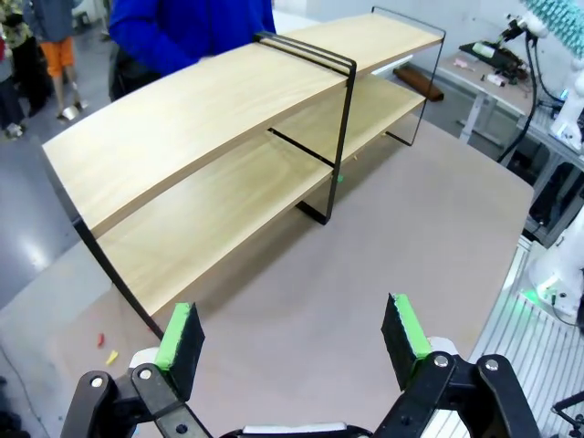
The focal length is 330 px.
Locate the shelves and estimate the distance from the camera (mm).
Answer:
(202, 119), 363 mm

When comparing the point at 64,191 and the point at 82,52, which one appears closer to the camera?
the point at 64,191

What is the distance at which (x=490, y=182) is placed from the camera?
2.748 ft

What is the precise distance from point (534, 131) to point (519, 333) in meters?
1.28

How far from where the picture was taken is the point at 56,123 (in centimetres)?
237.1

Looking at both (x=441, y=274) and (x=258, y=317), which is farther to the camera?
(x=441, y=274)

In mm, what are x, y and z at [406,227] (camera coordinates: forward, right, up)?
(718, 258, -9)

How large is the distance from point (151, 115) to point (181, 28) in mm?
523

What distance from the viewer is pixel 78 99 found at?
97.60 inches

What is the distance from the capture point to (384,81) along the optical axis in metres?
0.82

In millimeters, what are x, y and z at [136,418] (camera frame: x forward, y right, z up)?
(88, -51, -64)

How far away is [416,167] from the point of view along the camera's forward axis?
0.85 m

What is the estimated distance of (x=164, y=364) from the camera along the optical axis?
0.323 ft

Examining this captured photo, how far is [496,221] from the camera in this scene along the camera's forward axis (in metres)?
0.75

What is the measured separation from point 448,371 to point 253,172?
519 mm

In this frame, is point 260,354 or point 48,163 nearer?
point 48,163

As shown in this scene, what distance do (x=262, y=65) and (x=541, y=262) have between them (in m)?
0.87

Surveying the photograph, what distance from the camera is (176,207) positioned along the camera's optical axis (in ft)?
1.70
